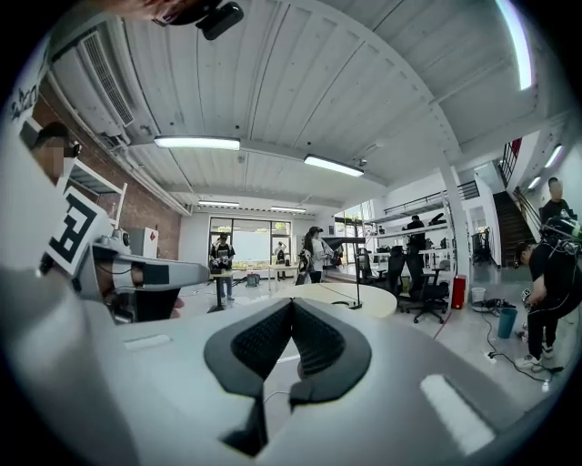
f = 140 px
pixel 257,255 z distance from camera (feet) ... 15
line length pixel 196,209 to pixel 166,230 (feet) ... 4
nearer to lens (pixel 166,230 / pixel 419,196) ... pixel 166,230
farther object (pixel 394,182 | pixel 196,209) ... pixel 196,209
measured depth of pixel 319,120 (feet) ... 5
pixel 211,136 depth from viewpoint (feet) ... 4
